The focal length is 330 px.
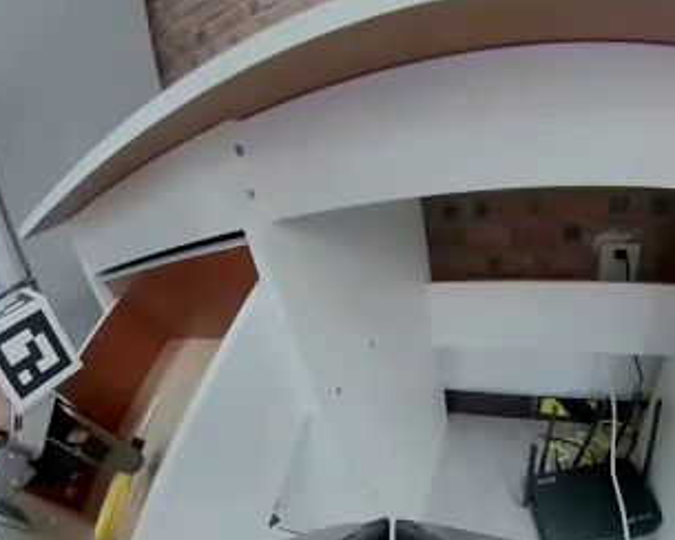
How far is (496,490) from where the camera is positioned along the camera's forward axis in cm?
57.0

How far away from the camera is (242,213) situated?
26.5 cm

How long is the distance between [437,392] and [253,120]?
665 millimetres

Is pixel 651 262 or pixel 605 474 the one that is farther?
pixel 651 262

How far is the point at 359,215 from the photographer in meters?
0.42

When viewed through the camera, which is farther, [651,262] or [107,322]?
[651,262]

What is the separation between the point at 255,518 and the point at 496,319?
1.810 ft

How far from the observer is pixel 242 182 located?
0.25 metres

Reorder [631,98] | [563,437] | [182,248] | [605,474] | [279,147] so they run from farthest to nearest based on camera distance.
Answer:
1. [563,437]
2. [605,474]
3. [182,248]
4. [279,147]
5. [631,98]

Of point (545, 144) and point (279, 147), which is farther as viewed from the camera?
point (279, 147)

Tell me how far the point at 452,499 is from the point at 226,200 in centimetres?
71.4

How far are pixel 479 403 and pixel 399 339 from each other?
0.48 metres

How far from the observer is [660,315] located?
441 mm

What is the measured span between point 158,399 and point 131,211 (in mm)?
238

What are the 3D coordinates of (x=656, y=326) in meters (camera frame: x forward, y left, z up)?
(0.449, -0.578, -0.067)

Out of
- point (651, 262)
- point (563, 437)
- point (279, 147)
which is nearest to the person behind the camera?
point (279, 147)

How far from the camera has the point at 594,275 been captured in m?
0.60

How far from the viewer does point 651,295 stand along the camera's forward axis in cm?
44.3

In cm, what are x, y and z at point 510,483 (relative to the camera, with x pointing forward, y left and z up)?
(57.6, -37.9, -46.2)

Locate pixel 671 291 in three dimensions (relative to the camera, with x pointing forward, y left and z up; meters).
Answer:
(0.423, -0.574, 0.003)

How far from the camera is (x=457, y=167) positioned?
0.19 metres

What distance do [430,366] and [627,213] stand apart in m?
0.52

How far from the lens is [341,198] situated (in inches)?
8.94
